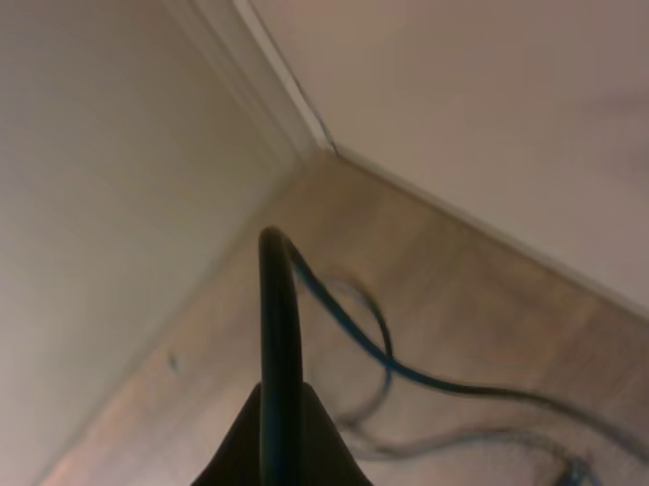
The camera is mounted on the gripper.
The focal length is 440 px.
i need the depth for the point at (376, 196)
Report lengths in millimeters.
About 581 millimeters

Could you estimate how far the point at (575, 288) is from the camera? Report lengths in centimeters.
About 45.2 centimeters

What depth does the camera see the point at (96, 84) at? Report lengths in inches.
About 15.1 inches

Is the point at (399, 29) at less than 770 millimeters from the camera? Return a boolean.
True

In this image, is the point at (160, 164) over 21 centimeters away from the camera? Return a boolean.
True

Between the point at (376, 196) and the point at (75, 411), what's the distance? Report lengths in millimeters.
About 495 millimeters

